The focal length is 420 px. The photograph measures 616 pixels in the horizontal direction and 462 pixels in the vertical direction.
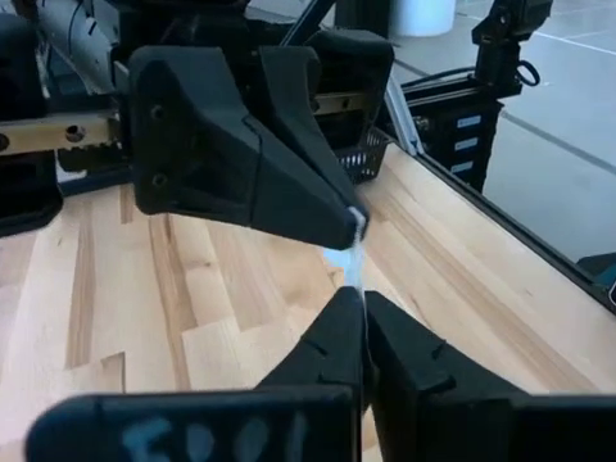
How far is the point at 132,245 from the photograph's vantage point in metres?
0.433

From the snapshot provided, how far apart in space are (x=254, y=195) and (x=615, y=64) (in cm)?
392.5

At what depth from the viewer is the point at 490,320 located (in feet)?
1.045

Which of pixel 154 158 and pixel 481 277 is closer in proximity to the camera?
pixel 154 158

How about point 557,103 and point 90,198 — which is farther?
point 557,103

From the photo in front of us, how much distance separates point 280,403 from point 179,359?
0.307 metres

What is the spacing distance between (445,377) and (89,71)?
173 mm

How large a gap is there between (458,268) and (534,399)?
13.91 inches

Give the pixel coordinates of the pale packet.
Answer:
(353, 266)

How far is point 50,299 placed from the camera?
0.378 m

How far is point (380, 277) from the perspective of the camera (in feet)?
1.208

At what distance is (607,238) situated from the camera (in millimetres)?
1553

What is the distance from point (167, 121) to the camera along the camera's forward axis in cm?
13.4

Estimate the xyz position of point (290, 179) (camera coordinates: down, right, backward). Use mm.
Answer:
(-15, -5, -124)

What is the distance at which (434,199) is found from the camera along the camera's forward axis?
1.503 ft

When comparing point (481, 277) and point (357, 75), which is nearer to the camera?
point (357, 75)

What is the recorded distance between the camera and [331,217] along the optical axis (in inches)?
4.77

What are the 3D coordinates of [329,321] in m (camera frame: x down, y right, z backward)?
(0.018, 0.004, -0.084)
